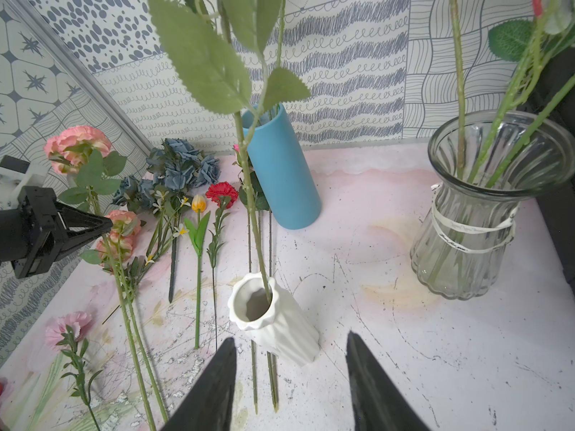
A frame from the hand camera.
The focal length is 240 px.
1. Report the distance the white vase near (281, 331) lies ahead of the fingertips along the gripper's heading. [centimetres] Leave out the unit.
9.9
2. What's the approach distance from the fingertips to the green stem near (559, 99) in centimetres? Leave out the unit.
14.4
3. What vertical jog, in the end effector's frame, puts the fingertips in line with the green stem near (559, 99) in centimetres? Leave out the unit. Positive means down.
-7.6
4. How much lateral travel brings the tool tip in line with the white vase near (281, 331) in centimetres? Leave out the unit. Count left as positive.
0.8
